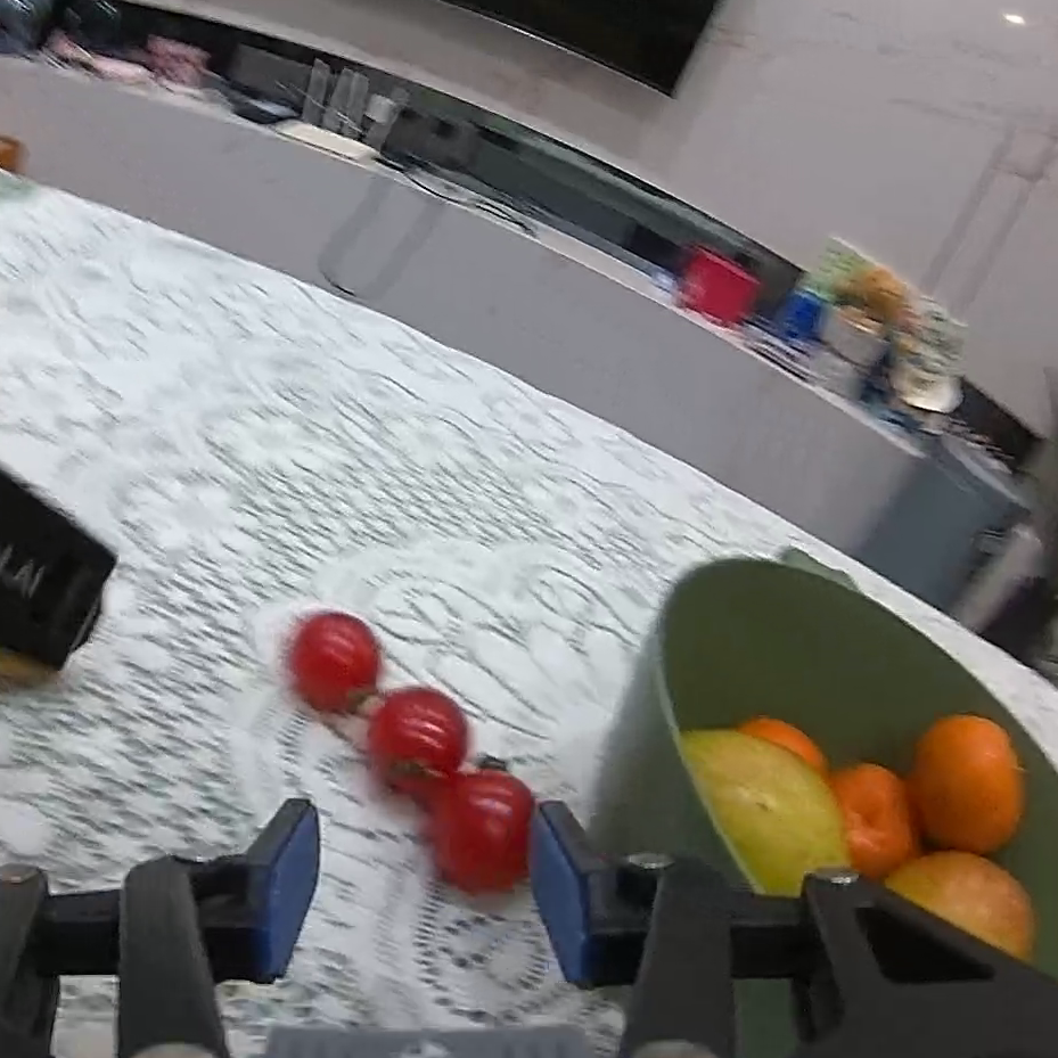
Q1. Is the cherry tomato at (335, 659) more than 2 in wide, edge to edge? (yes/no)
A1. no

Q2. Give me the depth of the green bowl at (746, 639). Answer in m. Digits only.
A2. 0.264

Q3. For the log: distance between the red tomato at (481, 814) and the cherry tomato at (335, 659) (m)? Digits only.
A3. 0.064

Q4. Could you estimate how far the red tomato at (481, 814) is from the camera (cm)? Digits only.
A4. 21.6

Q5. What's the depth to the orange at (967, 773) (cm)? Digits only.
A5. 23.5

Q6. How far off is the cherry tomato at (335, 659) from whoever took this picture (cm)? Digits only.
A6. 24.7

